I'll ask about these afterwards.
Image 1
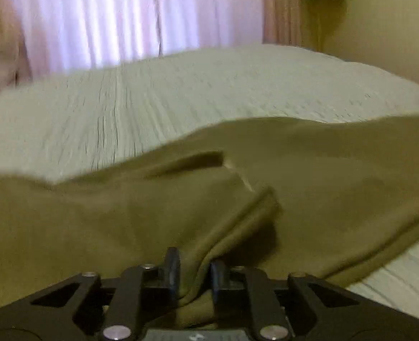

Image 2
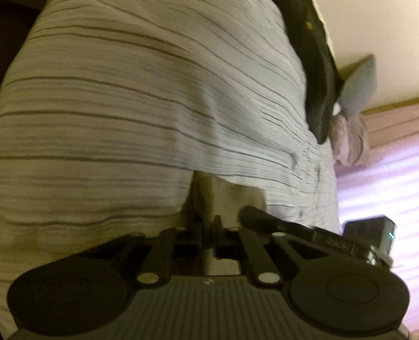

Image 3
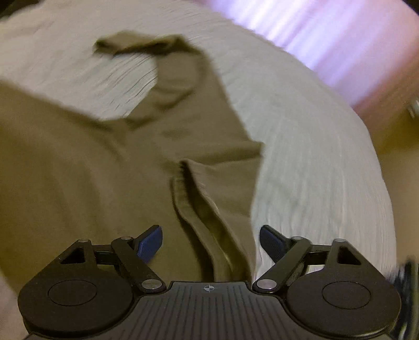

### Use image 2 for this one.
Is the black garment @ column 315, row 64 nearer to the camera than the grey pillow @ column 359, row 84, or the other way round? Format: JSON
{"estimate": "black garment"}

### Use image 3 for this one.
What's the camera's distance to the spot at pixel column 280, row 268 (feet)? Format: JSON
{"estimate_ft": 0.2}

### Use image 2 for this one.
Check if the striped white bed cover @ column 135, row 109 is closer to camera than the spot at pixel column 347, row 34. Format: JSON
{"estimate": true}

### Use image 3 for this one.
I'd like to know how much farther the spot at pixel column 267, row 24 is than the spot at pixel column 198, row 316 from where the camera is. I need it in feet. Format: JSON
{"estimate_ft": 3.5}

